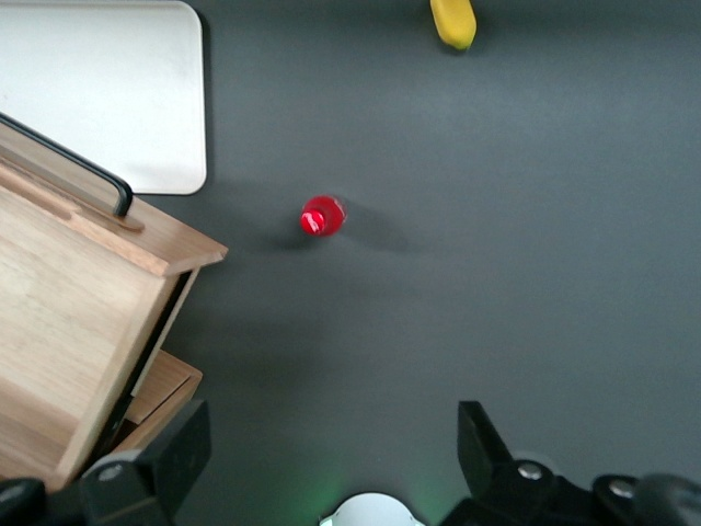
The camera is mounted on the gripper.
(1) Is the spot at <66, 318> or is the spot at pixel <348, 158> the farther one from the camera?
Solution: The spot at pixel <348, 158>
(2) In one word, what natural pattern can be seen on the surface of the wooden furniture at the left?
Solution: Grain
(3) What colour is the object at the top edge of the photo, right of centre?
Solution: The object at the top edge is yellow.
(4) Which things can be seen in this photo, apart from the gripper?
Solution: There is a white tray, a wooden unit with a black handle, a small red bottle, a yellow object and a rounded white object on a grey surface.
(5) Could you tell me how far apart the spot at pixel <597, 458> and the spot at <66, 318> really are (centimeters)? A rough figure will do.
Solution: 79 centimeters
